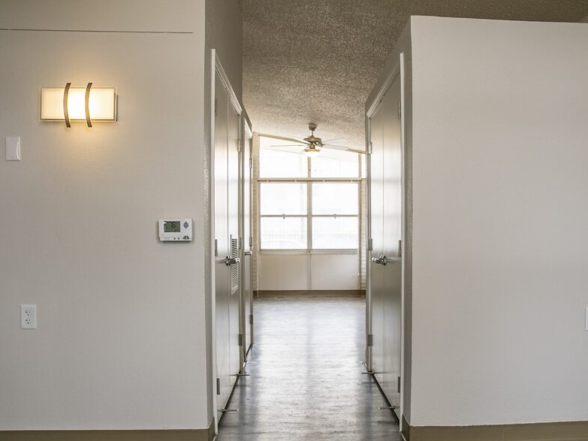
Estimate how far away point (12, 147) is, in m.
2.529
